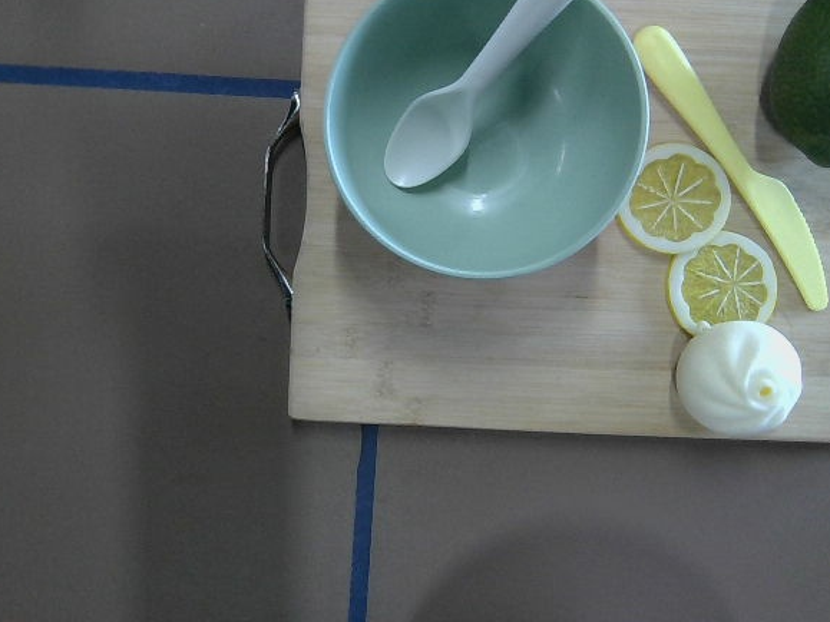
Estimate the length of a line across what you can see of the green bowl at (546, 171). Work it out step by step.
Actual size: about 13.5 cm
Opposite edges: (343, 48), (628, 191)
Apparent size = sqrt((628 - 343)^2 + (191 - 48)^2) = 319 px
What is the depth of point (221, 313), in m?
0.362
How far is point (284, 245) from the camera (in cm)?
36.1
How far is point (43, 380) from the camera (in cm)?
36.3
